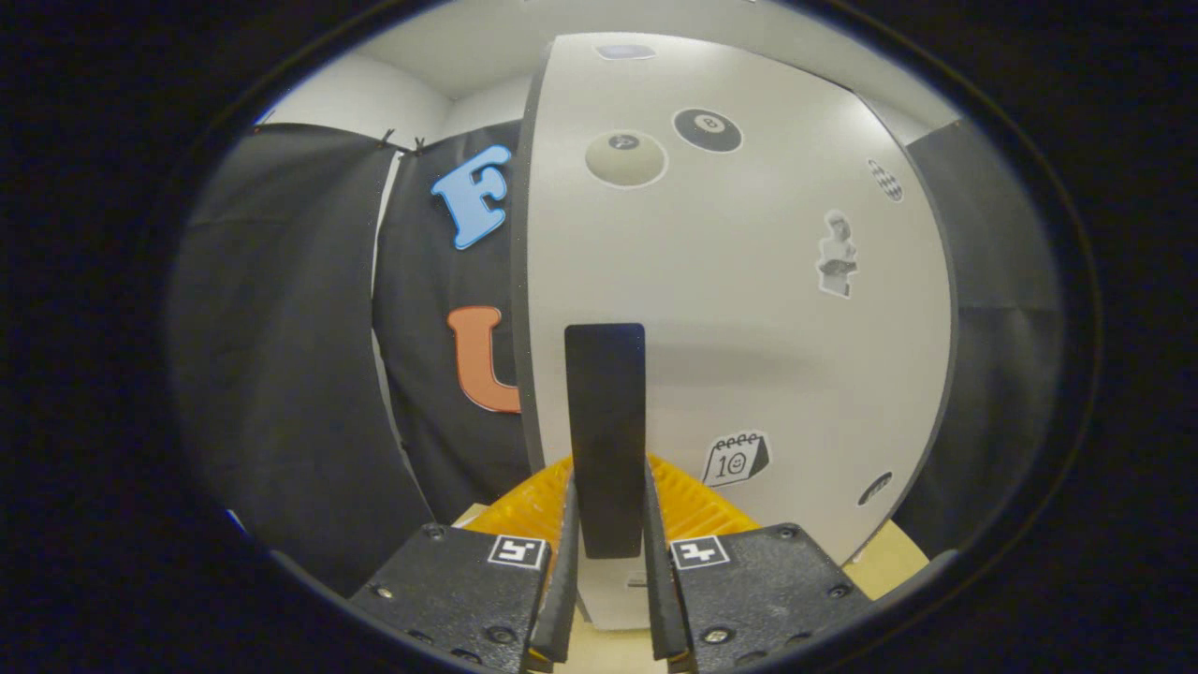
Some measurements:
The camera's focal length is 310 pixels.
Prompt: Set the gripper width for the long dark vertical handle at 605,344: how wide is it?
Response: Roughly 3.3 cm.

